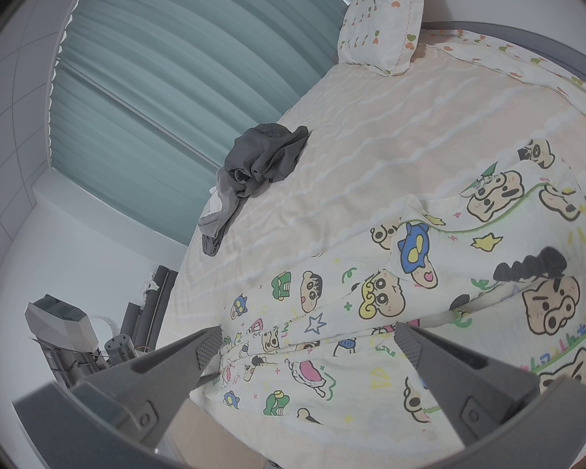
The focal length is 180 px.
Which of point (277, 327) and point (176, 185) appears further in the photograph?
point (176, 185)

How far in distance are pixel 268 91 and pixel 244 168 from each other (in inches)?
43.53

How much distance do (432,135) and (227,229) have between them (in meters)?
0.67

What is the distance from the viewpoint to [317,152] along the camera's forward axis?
1.371 ft

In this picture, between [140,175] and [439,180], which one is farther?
[140,175]

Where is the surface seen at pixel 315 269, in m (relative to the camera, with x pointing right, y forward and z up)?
(0.028, 0.230, -0.045)

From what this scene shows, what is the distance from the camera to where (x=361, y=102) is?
371mm

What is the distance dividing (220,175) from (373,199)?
22.93 inches

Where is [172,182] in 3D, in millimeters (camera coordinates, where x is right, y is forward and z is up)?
(-1314, 1778, 560)

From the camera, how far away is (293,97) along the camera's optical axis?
1.20 metres

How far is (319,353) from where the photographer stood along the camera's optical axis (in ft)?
0.54

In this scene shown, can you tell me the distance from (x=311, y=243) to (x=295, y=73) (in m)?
1.40

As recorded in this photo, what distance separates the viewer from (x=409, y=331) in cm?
7.2

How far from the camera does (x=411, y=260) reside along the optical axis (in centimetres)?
13.1

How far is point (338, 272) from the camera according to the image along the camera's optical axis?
198 millimetres

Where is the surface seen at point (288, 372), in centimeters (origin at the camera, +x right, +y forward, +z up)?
(-0.7, 17.8, -15.5)

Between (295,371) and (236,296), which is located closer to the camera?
(295,371)

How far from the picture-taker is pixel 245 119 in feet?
4.36

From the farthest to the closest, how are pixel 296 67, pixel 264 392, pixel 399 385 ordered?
pixel 296 67
pixel 264 392
pixel 399 385

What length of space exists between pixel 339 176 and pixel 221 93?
1443 mm

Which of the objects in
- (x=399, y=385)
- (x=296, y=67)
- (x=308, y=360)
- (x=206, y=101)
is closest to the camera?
(x=399, y=385)

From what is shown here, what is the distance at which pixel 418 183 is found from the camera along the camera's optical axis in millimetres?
186

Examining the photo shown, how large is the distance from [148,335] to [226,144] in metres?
2.39
